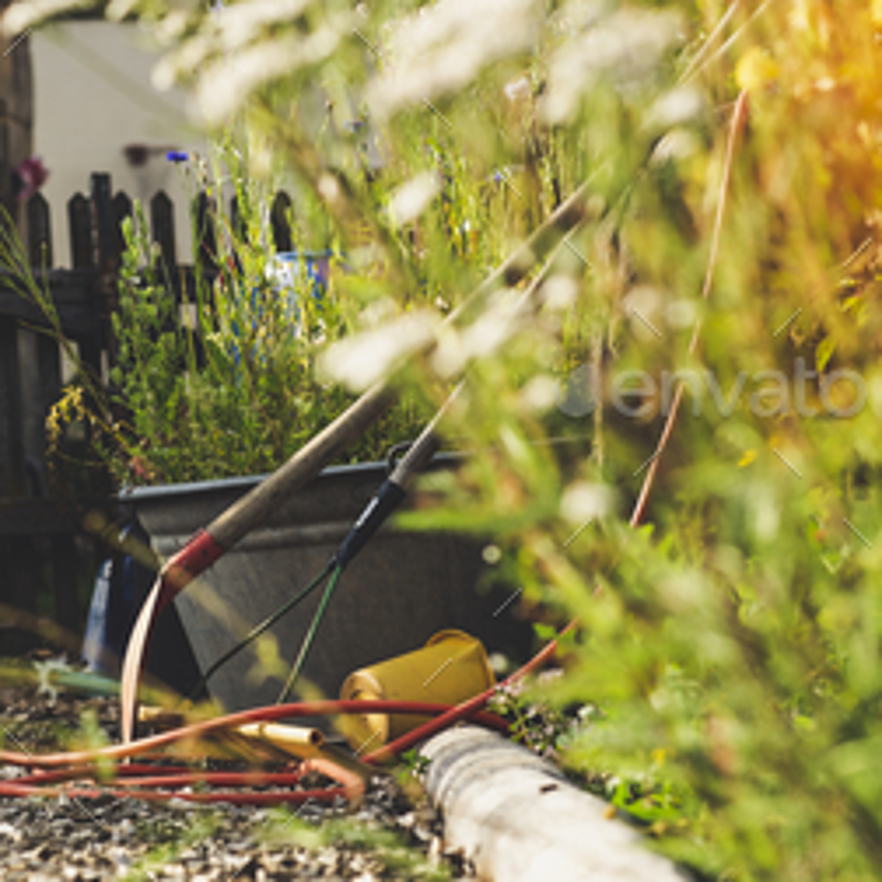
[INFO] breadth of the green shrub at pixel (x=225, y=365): 0.5 meters.
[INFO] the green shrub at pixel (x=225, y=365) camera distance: 3.0 meters.
